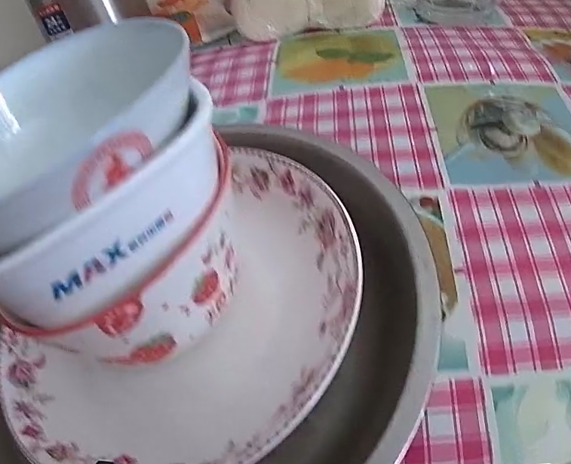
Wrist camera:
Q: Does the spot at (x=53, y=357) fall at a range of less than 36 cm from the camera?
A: Yes.
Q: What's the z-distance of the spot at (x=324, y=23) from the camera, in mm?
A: 441
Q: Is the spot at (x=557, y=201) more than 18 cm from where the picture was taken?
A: Yes.
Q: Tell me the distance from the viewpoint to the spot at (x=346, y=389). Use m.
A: 0.153
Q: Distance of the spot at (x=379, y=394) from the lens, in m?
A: 0.148
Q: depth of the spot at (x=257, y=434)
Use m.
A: 0.153
